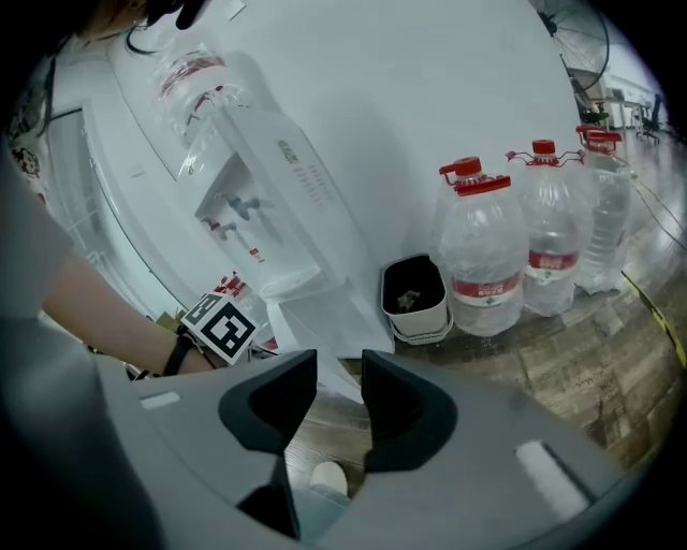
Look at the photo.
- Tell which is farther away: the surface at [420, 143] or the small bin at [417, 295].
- The small bin at [417, 295].
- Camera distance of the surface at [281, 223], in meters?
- Approx. 0.329 m.
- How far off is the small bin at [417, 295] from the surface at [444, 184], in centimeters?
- Approx. 35.4 cm.
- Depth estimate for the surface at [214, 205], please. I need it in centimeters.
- Approx. 31.8 cm.
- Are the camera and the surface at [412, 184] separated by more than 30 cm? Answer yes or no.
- Yes.
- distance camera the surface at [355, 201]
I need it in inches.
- Approx. 20.2 in.
